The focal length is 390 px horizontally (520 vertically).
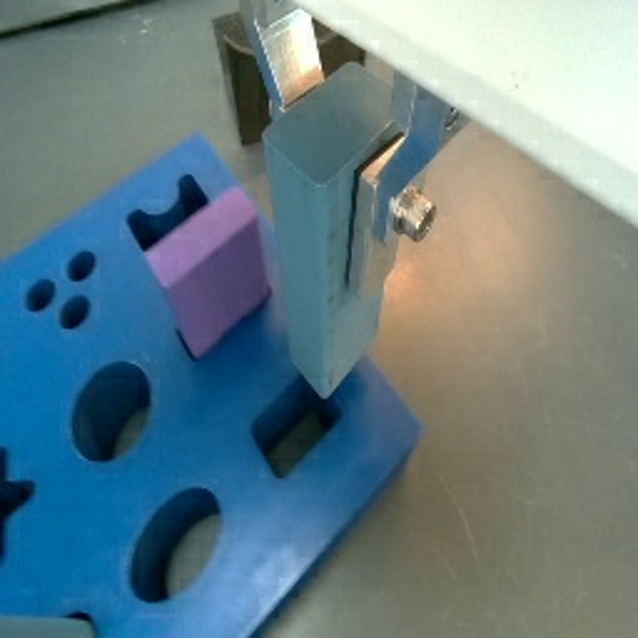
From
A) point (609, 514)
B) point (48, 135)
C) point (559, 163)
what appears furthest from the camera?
point (48, 135)

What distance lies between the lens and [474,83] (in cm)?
6.7

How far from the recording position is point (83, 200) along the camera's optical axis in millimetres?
340

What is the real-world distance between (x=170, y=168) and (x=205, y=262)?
0.124 metres

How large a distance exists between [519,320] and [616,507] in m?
0.103

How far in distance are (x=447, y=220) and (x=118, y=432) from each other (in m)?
0.271

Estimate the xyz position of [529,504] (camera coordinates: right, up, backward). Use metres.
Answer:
(0.130, -0.082, -0.231)

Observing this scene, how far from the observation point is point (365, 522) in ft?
0.755

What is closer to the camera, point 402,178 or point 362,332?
point 402,178

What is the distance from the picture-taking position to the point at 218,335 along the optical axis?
220 mm

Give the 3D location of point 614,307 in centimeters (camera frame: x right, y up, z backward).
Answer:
(22.2, 0.8, -28.3)

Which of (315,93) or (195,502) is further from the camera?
(195,502)

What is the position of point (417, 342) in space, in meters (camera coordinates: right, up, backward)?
(0.075, -0.011, -0.276)

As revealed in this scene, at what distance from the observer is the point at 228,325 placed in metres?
0.222

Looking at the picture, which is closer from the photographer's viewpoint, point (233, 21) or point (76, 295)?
point (76, 295)

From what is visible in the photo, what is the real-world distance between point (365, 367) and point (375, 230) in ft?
0.333

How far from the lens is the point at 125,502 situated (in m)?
0.189

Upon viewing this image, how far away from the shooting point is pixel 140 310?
23.3cm

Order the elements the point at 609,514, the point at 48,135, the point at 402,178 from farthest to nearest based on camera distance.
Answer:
the point at 48,135 > the point at 609,514 > the point at 402,178

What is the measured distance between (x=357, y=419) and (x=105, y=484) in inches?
5.07

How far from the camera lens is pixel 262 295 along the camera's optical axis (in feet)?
0.755

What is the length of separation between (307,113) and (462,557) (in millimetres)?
200

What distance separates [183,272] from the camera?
179 millimetres
